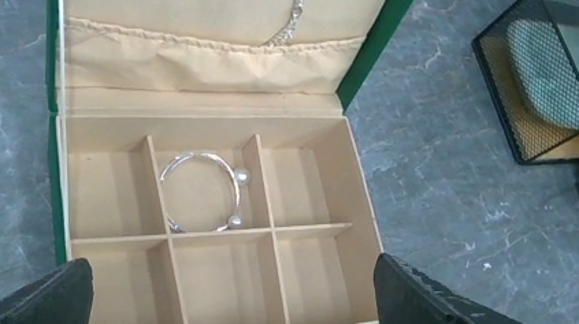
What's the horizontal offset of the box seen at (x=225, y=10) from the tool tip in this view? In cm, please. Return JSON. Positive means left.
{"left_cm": 0.6}

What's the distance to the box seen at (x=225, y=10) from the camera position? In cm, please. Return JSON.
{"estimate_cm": 34.5}

